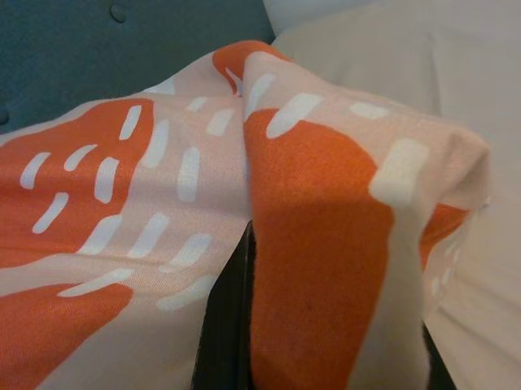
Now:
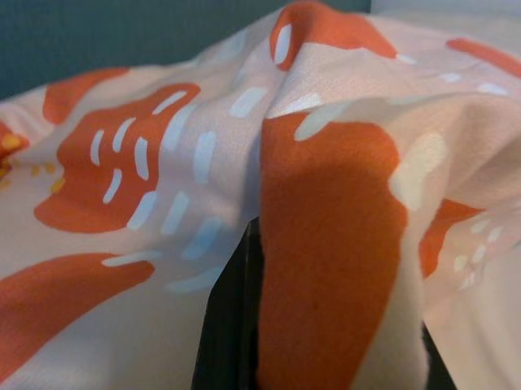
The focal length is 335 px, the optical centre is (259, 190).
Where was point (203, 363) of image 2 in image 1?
on the gripper
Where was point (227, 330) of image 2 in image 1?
on the gripper
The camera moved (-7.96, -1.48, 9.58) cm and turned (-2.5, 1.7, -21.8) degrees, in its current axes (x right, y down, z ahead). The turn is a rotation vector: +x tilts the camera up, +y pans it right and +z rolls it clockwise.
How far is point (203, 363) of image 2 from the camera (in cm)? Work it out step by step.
Same point in image 1: it moves with the camera, so can't triangulate
Estimated depth ≈ 6.2 cm
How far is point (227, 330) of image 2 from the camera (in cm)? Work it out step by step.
Same point in image 1: it moves with the camera, so can't triangulate
Estimated depth ≈ 6.5 cm
